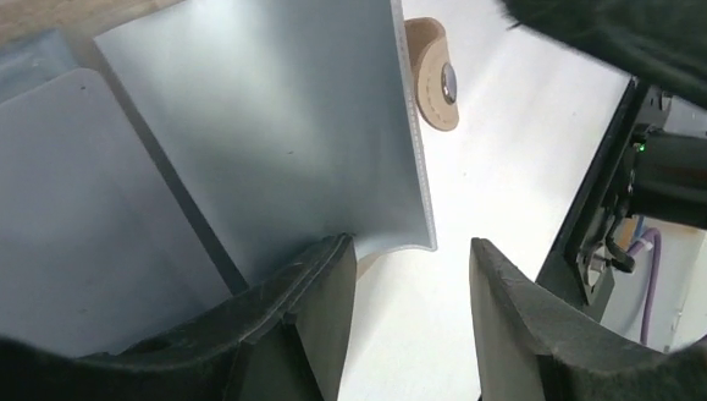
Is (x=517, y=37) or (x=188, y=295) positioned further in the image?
(x=517, y=37)

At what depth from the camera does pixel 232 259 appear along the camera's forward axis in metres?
0.132

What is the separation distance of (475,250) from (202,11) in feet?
0.257

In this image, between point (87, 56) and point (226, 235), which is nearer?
point (87, 56)

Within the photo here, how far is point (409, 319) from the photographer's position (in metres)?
0.196

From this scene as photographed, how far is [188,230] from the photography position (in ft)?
0.381

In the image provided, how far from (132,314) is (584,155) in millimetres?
262

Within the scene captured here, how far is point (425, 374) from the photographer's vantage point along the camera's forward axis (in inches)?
8.39

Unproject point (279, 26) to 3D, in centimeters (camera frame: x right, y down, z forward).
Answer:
(-1.5, -3.7, 11.4)

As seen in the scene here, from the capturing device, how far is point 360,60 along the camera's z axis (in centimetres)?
12.0

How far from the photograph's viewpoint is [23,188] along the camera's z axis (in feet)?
0.322

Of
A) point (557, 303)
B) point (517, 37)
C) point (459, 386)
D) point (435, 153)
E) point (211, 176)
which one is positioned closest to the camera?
point (557, 303)

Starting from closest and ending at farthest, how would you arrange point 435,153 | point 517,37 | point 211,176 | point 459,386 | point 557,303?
point 557,303
point 211,176
point 435,153
point 517,37
point 459,386

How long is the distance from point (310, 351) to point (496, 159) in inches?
5.62

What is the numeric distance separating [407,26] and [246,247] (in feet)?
0.230

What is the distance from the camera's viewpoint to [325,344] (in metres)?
0.116

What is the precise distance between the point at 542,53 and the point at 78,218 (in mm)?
198

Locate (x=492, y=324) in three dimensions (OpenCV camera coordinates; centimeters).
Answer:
(2.5, 2.2, 9.4)

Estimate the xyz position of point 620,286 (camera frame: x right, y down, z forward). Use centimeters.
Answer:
(22.0, 7.1, 41.2)

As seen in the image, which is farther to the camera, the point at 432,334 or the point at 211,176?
the point at 432,334

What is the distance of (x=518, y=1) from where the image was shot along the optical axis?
0.069m

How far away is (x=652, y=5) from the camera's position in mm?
64

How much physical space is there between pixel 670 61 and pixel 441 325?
0.164m
